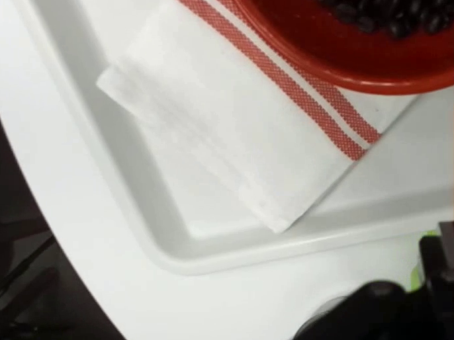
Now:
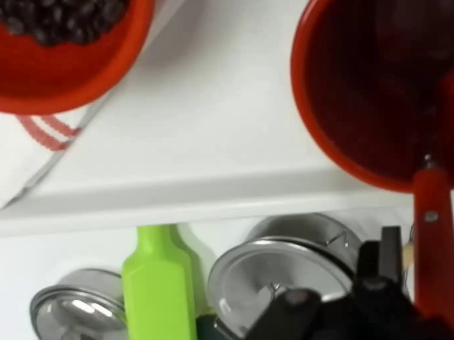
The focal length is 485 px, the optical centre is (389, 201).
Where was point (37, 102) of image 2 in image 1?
[431, 77]
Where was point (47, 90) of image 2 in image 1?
[434, 68]
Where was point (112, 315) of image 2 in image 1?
hidden
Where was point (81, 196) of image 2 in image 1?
[368, 208]
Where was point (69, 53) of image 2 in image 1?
[426, 41]
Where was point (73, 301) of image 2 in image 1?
hidden
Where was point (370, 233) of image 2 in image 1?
out of view
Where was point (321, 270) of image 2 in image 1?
out of view
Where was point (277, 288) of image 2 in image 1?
out of view
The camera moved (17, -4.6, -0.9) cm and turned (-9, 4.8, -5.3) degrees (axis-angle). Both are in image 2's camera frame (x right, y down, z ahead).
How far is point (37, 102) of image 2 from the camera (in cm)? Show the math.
Same point in image 1: (431, 77)
Lens distortion: small
Without the rotation = (431, 77) rotated by (9, -4.8, 5.3) degrees = (407, -5)
Shift in x = 407 - 37 = 370 px
Pixels from centre = 407 - 389 = 18 px
Depth = (focal length * move right - pixels from centre * move ahead) / shift = (485 * 17 - 18 * (-0.9)) / 370 = (8245 - (-16.2)) / 370 = 8261.2 / 370 = 22.3 cm
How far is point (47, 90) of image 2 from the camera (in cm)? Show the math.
Same point in image 1: (434, 68)
Lens distortion: small
Without the rotation = (434, 68) rotated by (9, -4.8, 5.3) degrees = (411, -14)
Shift in x = 411 - 47 = 364 px
Pixels from centre = 411 - 389 = 22 px
Depth = (focal length * move right - pixels from centre * move ahead) / shift = (485 * 17 - 22 * (-0.9)) / 364 = (8245 - (-19.8)) / 364 = 8264.8 / 364 = 22.7 cm
